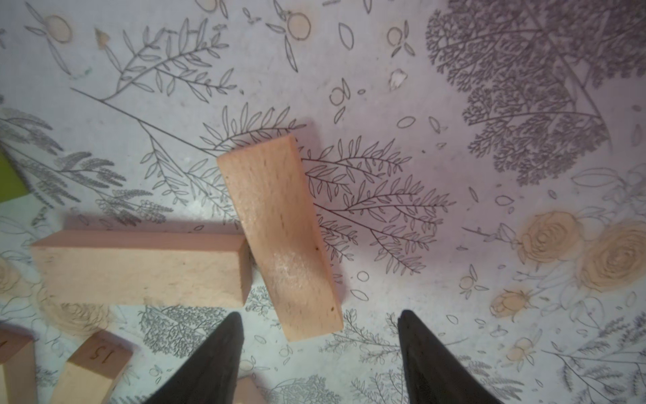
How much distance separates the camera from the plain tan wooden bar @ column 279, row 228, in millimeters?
93 mm
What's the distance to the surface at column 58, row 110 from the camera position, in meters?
0.093 m
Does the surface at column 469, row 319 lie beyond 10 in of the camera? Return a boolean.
false
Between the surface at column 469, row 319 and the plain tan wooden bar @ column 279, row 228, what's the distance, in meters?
0.123 m
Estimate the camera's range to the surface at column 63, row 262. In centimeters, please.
10.0 cm
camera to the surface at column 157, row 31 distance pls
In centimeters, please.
8.5 cm
